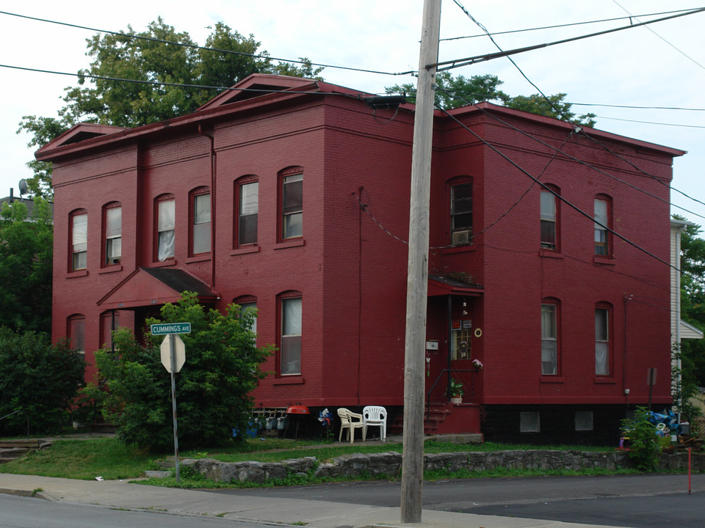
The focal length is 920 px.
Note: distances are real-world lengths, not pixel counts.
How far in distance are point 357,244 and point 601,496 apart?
9200 mm

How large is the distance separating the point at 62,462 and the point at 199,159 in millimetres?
9656

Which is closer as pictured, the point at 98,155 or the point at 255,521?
the point at 255,521

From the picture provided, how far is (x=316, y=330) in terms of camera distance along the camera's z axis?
882 inches

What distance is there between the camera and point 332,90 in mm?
22591

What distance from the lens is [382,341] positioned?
922 inches

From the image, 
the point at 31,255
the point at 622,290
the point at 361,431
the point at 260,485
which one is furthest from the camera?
the point at 31,255

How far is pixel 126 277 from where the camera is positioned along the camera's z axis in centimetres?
2630

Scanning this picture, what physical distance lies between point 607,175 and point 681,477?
9179mm

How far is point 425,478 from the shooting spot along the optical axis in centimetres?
1862

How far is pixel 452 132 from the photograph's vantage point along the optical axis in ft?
81.5

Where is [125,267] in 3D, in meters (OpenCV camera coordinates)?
(-6.90, 0.10, 27.83)

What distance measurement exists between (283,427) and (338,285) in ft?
12.3

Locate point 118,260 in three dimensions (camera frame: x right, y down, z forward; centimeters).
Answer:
(-724, -10, 2837)

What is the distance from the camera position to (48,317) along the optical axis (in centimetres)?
3205

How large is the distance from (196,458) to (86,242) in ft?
44.7

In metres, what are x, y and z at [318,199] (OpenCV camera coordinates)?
(-0.85, -1.61, 22.73)

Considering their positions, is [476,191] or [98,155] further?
[98,155]

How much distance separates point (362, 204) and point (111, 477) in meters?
9.26

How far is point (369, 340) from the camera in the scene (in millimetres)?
23144

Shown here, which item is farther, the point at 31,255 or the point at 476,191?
the point at 31,255

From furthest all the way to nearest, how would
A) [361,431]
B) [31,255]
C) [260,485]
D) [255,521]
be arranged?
[31,255]
[361,431]
[260,485]
[255,521]

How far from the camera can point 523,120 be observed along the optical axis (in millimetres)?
24878
